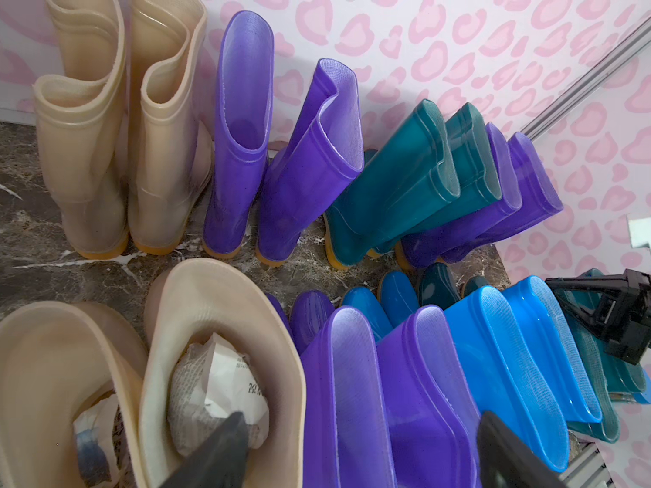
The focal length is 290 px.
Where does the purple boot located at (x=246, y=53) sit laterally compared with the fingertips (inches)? Left 4.2 inches
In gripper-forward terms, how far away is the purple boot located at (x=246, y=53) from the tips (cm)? 26.5 centimetres
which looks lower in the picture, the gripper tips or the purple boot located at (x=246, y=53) The gripper tips
